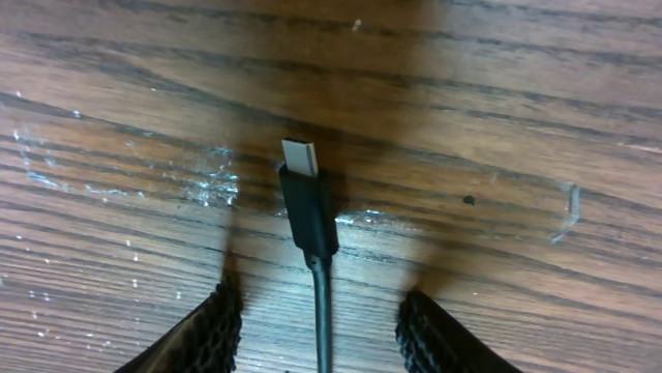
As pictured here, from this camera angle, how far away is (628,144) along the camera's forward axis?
0.070 meters

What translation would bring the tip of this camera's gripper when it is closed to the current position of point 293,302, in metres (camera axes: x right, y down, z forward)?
(-0.010, -0.001, 0.003)

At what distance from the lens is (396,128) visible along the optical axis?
0.231ft

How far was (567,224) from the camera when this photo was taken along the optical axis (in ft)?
0.263

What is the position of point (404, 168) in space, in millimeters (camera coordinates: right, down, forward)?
(17, -4, 75)

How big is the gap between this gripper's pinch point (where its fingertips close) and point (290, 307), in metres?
0.012

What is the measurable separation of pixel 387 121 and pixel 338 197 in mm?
21

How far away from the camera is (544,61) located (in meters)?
0.063

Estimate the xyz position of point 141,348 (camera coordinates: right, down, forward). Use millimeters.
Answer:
(-63, 56, 113)

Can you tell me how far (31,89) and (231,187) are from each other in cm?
4.5

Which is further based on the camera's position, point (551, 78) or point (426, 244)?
point (426, 244)

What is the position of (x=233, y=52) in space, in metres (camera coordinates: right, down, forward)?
(-0.018, -0.026, 0.064)

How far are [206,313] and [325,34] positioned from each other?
65mm

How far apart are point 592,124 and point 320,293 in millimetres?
75

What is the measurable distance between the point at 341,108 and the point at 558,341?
0.321 feet

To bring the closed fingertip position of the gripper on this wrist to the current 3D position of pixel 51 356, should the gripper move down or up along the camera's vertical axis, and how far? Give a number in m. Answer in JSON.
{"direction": "down", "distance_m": 0.026}

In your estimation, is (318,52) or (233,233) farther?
(233,233)

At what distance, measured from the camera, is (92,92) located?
70mm

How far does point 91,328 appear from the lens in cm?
10.9

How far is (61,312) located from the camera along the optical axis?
0.105 meters

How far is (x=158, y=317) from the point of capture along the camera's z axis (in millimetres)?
104

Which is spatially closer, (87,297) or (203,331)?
(203,331)

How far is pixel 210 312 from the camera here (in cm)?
7.7

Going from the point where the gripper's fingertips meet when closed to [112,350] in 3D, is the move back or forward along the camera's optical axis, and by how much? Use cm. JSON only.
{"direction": "forward", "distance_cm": 1.9}
